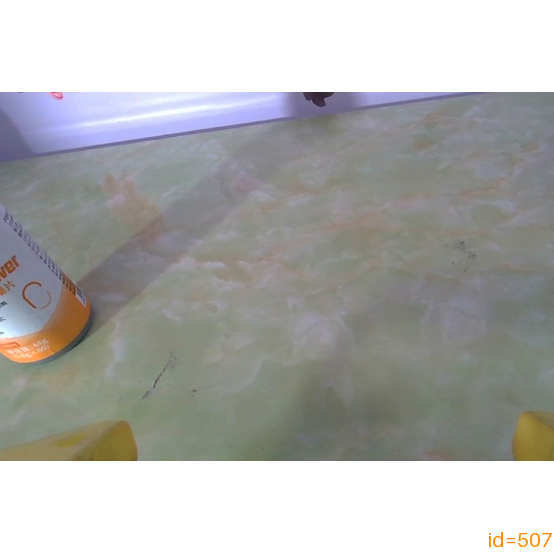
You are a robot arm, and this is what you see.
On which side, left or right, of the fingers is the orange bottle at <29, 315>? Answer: Left
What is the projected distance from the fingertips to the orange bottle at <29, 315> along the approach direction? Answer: 105 millimetres
